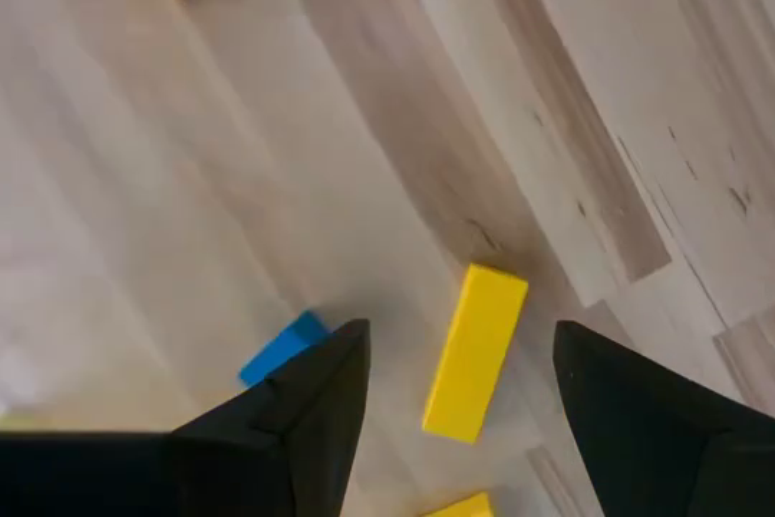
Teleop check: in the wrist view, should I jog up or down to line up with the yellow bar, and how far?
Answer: 4.5 cm down
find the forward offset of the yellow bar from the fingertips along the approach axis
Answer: 7.1 cm
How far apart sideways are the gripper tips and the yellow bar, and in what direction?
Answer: 0.9 cm to the right
